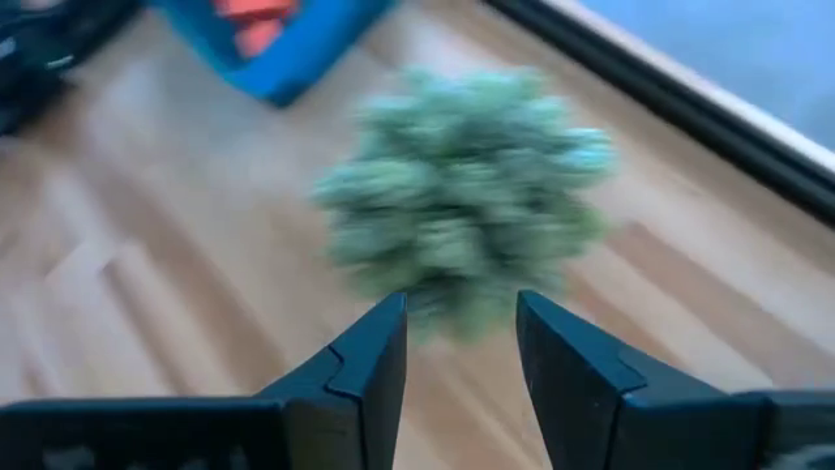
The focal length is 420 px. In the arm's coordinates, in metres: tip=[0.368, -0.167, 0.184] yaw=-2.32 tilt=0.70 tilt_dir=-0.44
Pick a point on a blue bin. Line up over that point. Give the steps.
Blue bin: pixel (274, 76)
Where the gripper would land: (511, 344)
Gap right in the image ≈ -0.175 m
Gap up in the image ≈ 0.209 m
Image right, in the arm's axes = (cos(yaw), sin(yaw)) = (cos(-2.32), sin(-2.32)) = (-0.681, -0.732)
Image up, in the arm's axes = (-sin(yaw), cos(yaw)) = (0.732, -0.681)
Move = gap right * image right + gap up * image up = -0.175 * (-0.681, -0.732) + 0.209 * (0.732, -0.681) = (0.272, -0.014) m
New position = tip + move = (0.368, -0.167) + (0.272, -0.014) = (0.640, -0.181) m
Distance to move = sqrt(0.272^2 + (-0.014)^2) = 0.272 m
Already lined up (within 0.02 m)? 0.272 >= 0.02, so no
